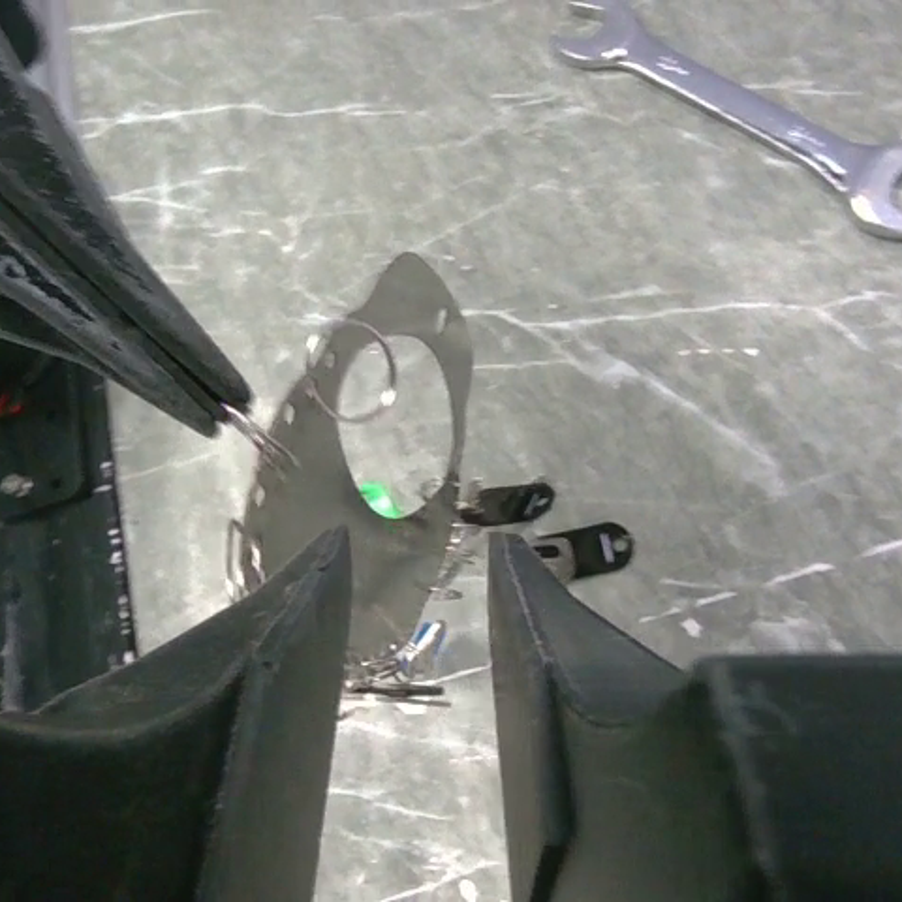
The distance between the lens and the silver spanner @ column 861, row 170 is 38 cm.
Relative to the jaws, the side-to-side position of the silver spanner @ column 861, row 170 is 20 cm to the right.
